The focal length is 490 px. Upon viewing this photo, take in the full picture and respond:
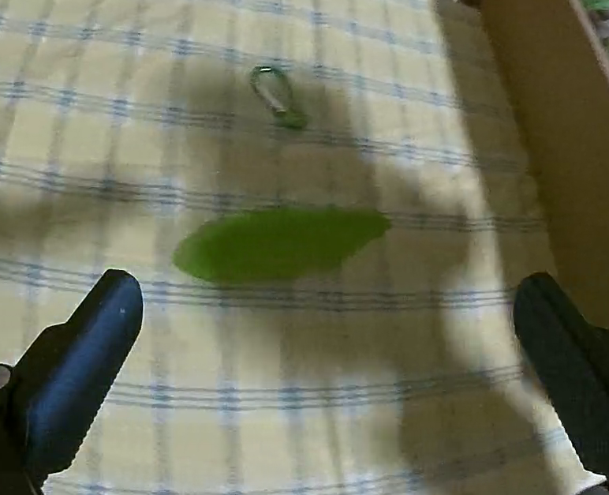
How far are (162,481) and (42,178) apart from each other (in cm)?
14.8

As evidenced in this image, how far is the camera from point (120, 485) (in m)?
0.182

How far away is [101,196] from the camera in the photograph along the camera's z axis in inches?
8.61

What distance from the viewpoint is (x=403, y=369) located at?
24.2 cm

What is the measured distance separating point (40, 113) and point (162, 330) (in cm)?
12.5

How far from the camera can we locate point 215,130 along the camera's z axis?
0.820ft

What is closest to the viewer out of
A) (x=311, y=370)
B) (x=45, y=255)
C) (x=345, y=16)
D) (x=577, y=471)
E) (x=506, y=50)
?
(x=45, y=255)

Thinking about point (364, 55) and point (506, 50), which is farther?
point (506, 50)

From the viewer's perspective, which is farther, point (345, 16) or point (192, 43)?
point (345, 16)

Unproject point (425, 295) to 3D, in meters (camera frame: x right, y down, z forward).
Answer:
(0.065, 0.028, 0.262)

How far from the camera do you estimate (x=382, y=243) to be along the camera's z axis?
26.4 cm

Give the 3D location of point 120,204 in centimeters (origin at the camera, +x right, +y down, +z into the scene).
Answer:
(-8.7, -1.7, 22.0)

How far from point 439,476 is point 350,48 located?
267mm

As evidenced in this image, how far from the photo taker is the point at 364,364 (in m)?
0.236

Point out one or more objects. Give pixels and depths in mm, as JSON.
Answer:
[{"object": "yellow checked cloth", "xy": [142, 43], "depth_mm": 250}, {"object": "small green carabiner clip", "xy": [277, 99], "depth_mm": 270}, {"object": "cardboard box", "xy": [591, 170], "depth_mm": 274}]

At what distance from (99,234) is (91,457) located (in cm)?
10.1

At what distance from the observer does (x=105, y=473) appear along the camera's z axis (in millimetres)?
181

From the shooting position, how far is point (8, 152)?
0.206 m
